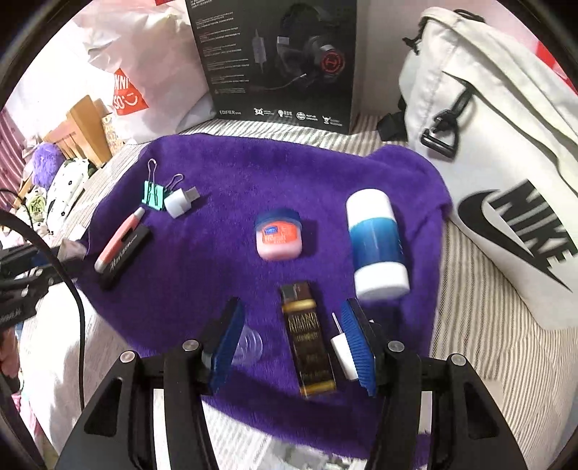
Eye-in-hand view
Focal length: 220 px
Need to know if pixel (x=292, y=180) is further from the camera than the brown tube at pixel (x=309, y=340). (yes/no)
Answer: Yes.
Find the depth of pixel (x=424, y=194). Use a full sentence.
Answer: The depth of pixel (x=424, y=194) is 6.0 in.
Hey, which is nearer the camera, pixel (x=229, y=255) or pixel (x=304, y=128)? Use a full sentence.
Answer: Weighing pixel (x=229, y=255) against pixel (x=304, y=128) for camera distance, the nearer is pixel (x=229, y=255).
